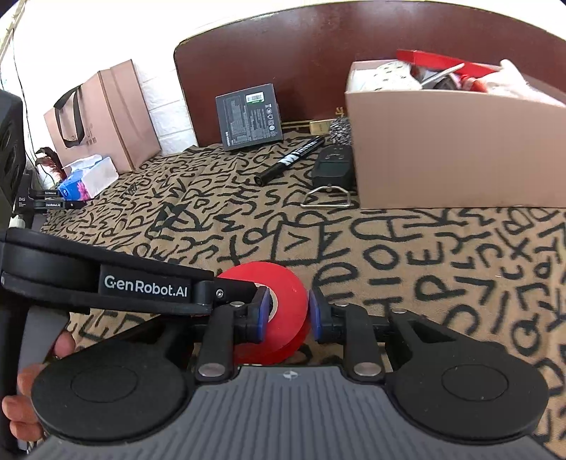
[request] What is the distance between the camera and point 191,101?
[reply] 49.4 cm.
[request] What's the camera depth reading for the red tape roll?
[reply] 12.5 cm.
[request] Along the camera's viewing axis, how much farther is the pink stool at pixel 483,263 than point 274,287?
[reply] Not in this picture.
[request] Need depth of the paper bag from the camera.
[reply] 42.7 cm.
[request] How far is the tissue pack from where the picture was taken?
[reply] 43.5 cm.
[request] What distance is point 199,184 from the camera at?
[reply] 36.5 cm.
